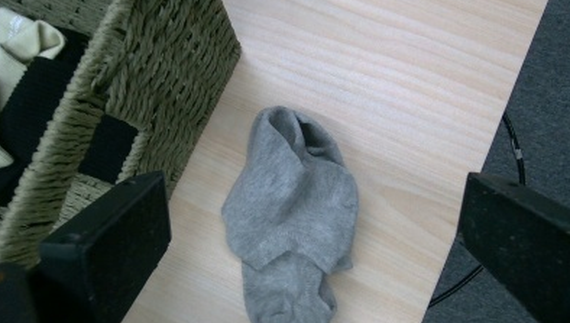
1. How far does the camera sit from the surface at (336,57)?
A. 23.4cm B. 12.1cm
A
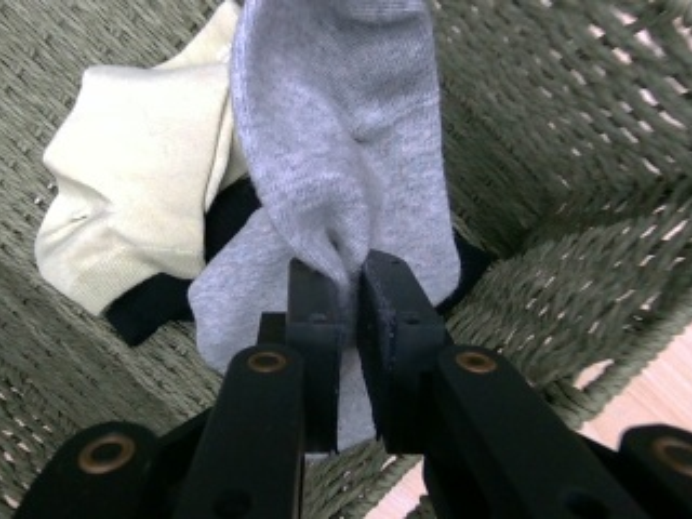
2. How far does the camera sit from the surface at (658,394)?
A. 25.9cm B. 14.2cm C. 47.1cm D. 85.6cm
A
